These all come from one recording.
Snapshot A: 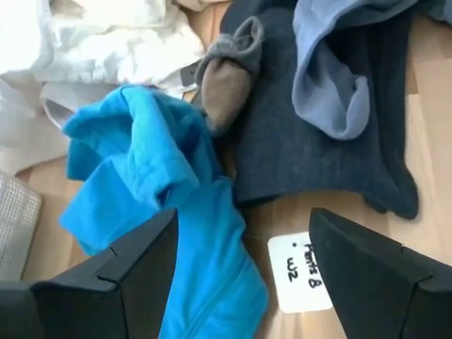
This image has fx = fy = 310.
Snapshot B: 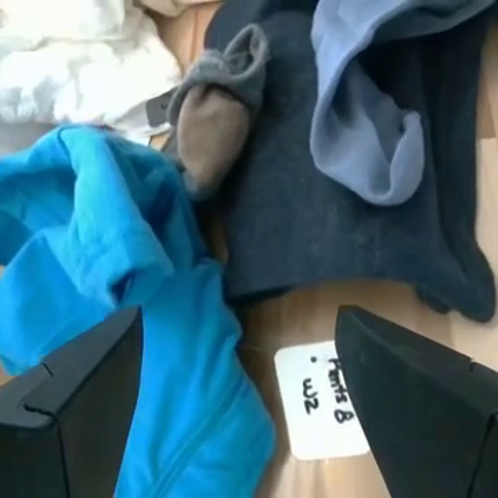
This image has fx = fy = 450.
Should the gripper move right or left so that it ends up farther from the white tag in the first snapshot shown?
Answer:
Left
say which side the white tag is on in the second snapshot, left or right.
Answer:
Right
